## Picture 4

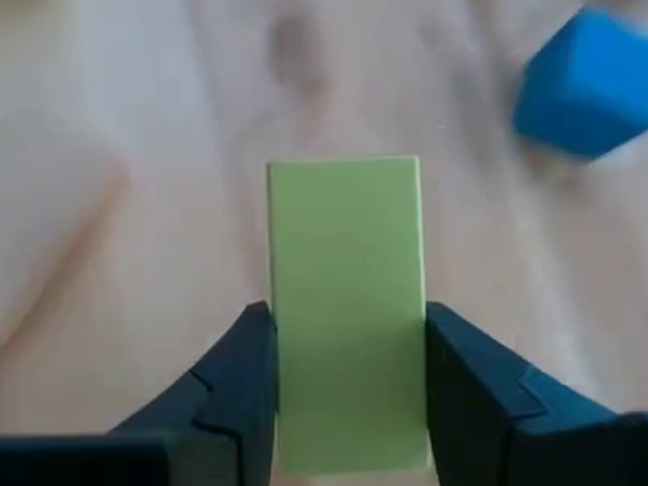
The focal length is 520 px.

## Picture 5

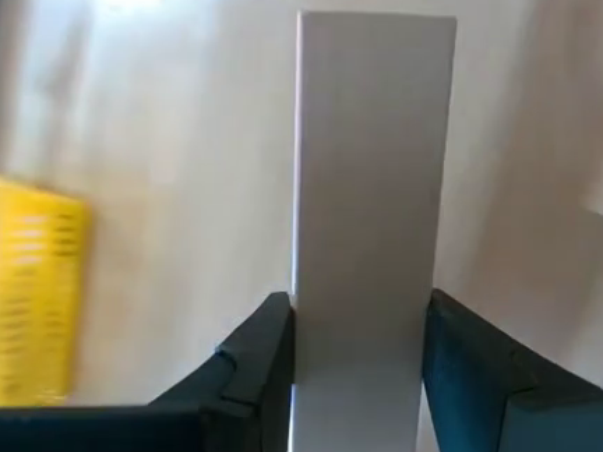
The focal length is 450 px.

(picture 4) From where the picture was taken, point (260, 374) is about 7.9 cm away.
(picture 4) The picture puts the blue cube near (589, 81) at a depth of 15.1 cm.
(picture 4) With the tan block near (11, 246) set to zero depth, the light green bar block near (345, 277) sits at -4.4 cm.
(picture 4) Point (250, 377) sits 7.6 cm from the camera.
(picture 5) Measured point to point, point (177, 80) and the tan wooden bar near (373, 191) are 17.4 cm apart.
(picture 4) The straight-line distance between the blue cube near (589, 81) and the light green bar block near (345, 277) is 10.2 cm.
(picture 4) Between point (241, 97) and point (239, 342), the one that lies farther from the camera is point (241, 97).
